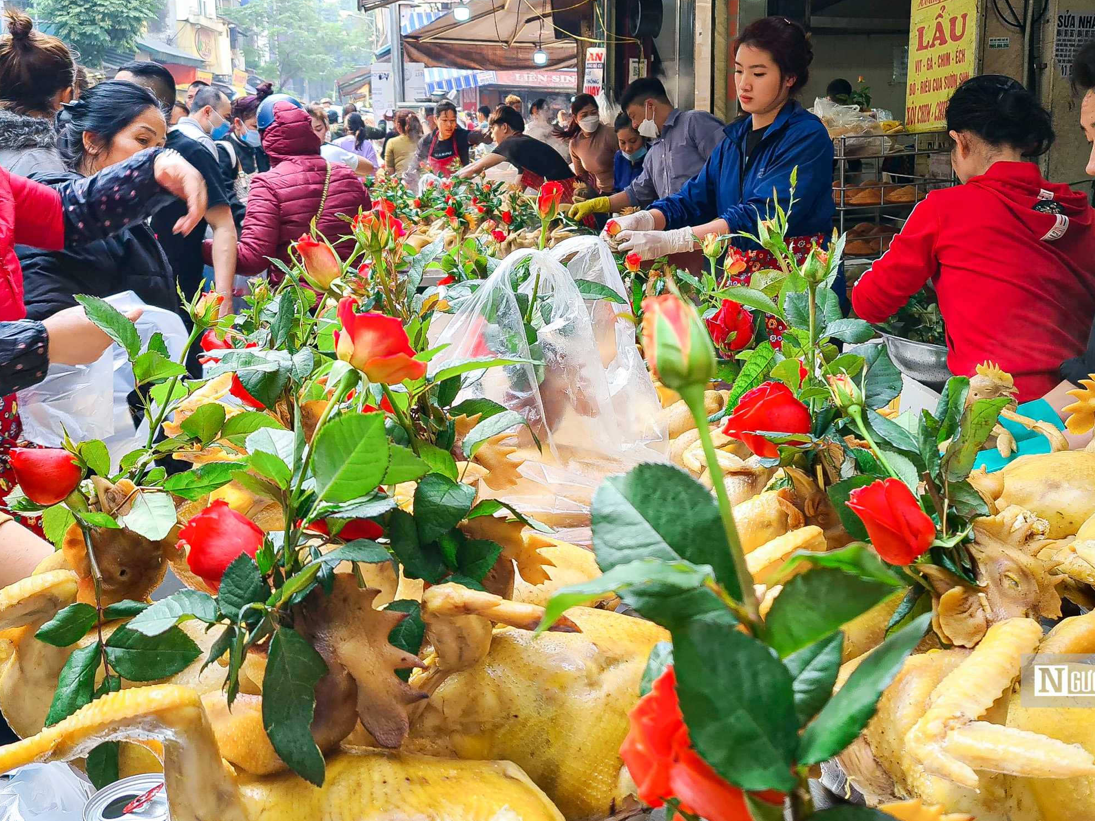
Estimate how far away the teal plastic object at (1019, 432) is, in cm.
151.0
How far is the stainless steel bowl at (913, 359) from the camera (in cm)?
268.2
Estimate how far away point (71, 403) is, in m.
2.055
